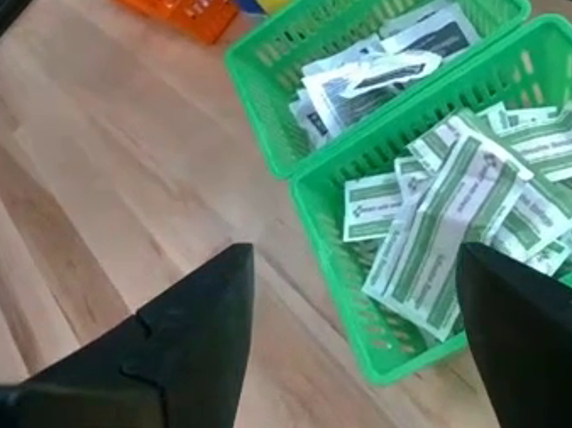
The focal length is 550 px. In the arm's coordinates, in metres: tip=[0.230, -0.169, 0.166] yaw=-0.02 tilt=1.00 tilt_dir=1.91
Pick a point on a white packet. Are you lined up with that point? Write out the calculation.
White packet: at (400, 68)
Going straight down, the gripper lands at: (526, 393)
Gap right in the image ≈ -0.027 m
Gap up in the image ≈ 0.159 m
Image right, in the arm's axes = (cos(yaw), sin(yaw)) = (cos(-0.02), sin(-0.02)) = (1.000, -0.020)
Image up, in the arm's axes = (-sin(yaw), cos(yaw)) = (0.020, 1.000)
Move = gap right × image right + gap up × image up = -0.027 × (1.000, -0.020) + 0.159 × (0.020, 1.000) = (-0.024, 0.160) m
New position = tip + move = (0.230, -0.169) + (-0.024, 0.160) = (0.206, -0.009) m
Distance to move = √((-0.024)² + 0.160²) = 0.162 m
Lined up (within 0.02 m)? 0.162 ≥ 0.02, so no
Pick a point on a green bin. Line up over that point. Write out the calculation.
Green bin: at (544, 68)
Going straight down, the gripper lands at: (526, 393)
Gap right in the image ≈ 0.041 m
Gap up in the image ≈ 0.142 m
Image right, in the arm's axes = (cos(yaw), sin(yaw)) = (cos(-0.02), sin(-0.02)) = (1.000, -0.020)
Image up, in the arm's axes = (-sin(yaw), cos(yaw)) = (0.020, 1.000)
Move = gap right × image right + gap up × image up = 0.041 × (1.000, -0.020) + 0.142 × (0.020, 1.000) = (0.044, 0.141) m
New position = tip + move = (0.230, -0.169) + (0.044, 0.141) = (0.274, -0.028) m
Distance to move = √(0.044² + 0.141²) = 0.148 m
Already lined up (within 0.02 m)? 0.148 ≥ 0.02, so no
